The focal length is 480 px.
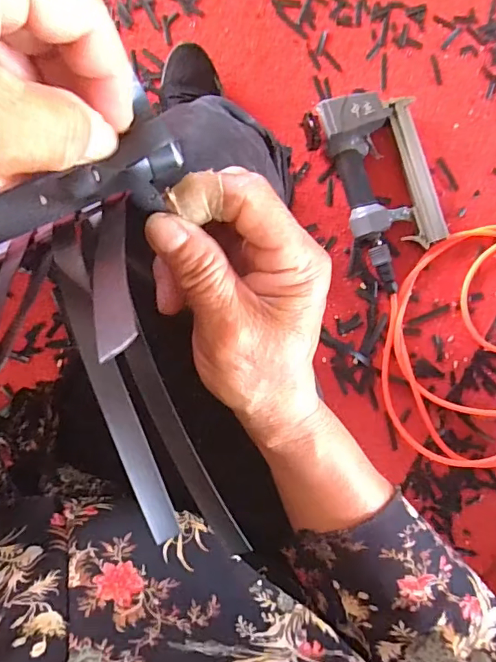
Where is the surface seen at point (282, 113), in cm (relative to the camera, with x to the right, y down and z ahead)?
(5.2, -32.8, 73.0)

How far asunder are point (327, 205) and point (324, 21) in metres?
0.28

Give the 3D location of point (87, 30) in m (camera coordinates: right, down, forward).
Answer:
(-0.043, -0.080, 0.130)

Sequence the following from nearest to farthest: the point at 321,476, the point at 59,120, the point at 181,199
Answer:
the point at 59,120 → the point at 181,199 → the point at 321,476

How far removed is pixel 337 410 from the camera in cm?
74.1

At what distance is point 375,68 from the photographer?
29.37 inches

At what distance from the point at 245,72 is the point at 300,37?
10.2cm

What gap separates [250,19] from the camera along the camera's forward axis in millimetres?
720

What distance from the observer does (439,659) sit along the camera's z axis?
217 millimetres

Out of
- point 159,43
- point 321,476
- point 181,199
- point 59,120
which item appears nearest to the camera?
point 59,120

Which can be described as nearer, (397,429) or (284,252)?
(284,252)

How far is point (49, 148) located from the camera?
12.4 cm

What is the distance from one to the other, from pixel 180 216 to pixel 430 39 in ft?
2.48

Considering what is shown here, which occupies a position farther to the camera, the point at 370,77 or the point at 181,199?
the point at 370,77

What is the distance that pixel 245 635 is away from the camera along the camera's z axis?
0.686 ft

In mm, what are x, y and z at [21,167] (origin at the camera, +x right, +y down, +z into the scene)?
(-55, -40, 119)

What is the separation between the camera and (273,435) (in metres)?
0.21

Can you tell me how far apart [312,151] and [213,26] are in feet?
0.75

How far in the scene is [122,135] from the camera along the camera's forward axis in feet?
0.53

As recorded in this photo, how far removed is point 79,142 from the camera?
0.13m

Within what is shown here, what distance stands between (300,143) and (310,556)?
0.63 meters

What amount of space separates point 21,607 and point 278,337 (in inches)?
5.25

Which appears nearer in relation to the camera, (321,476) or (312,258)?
(312,258)
